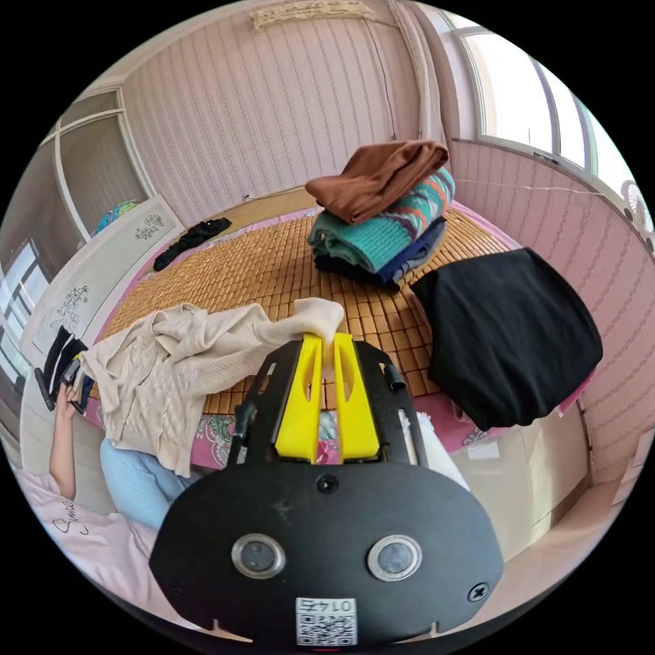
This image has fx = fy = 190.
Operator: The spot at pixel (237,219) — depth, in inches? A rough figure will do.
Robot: 46 inches.
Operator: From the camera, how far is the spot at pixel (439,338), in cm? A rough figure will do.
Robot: 24 centimetres.
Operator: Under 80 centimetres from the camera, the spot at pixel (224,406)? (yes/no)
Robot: Yes.
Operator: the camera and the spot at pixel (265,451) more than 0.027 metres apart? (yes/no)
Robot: Yes.
